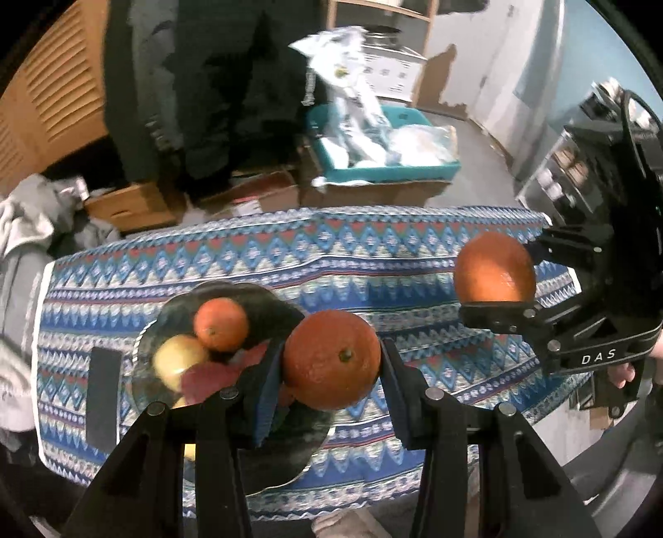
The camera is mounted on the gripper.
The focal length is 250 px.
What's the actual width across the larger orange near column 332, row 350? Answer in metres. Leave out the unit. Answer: 0.039
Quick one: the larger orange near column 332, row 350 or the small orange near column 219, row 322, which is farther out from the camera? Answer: small orange
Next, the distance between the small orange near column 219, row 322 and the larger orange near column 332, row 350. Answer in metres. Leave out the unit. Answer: 0.200
